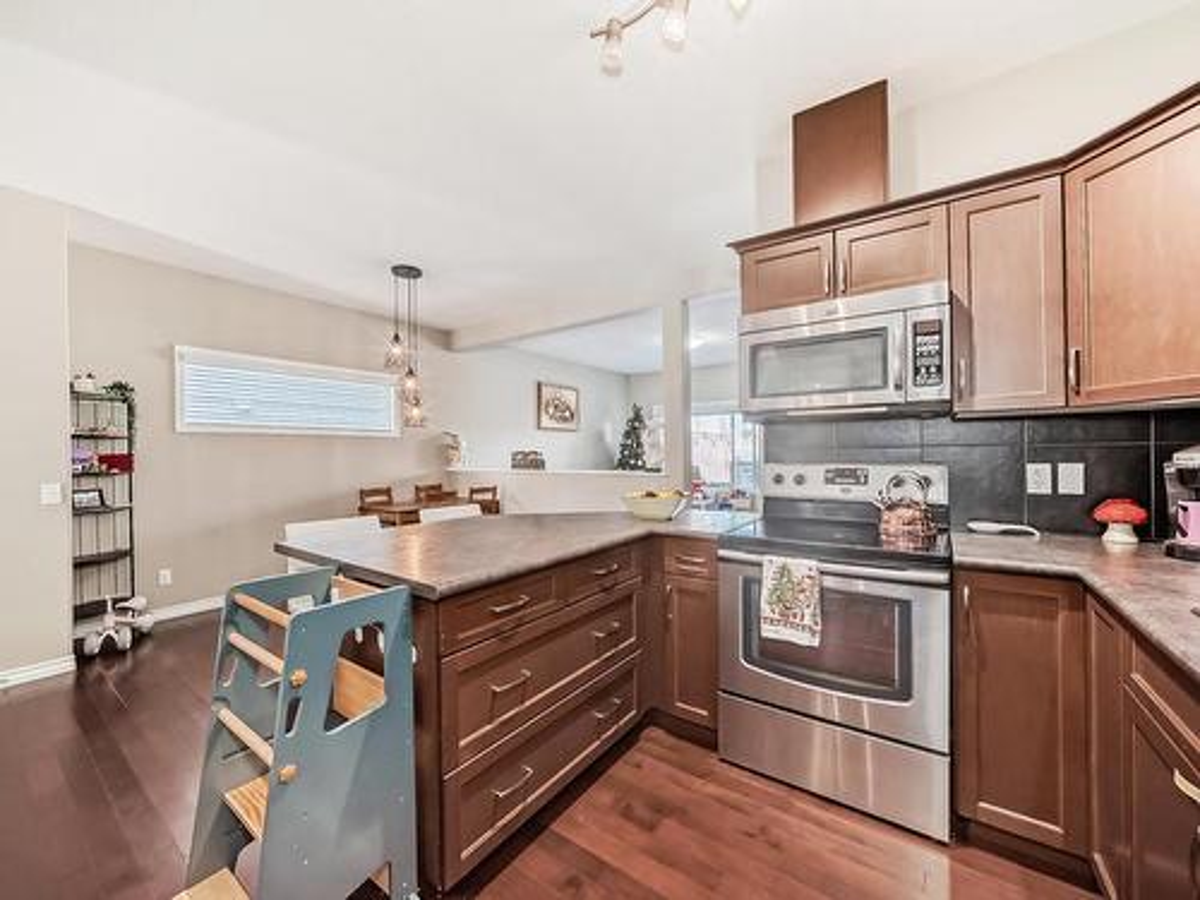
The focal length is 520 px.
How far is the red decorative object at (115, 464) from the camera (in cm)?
345.7
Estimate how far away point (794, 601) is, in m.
1.858
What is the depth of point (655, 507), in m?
2.518
